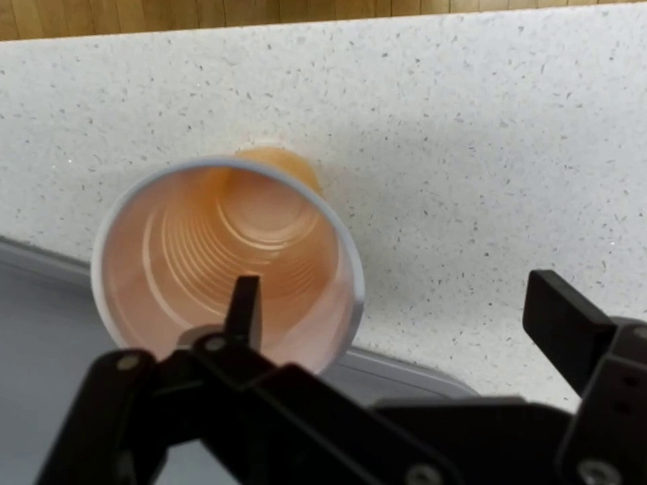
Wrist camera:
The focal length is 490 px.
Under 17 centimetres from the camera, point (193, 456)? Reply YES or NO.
NO

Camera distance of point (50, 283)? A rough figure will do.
roughly 0.30 metres

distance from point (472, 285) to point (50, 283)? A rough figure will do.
roughly 0.26 metres

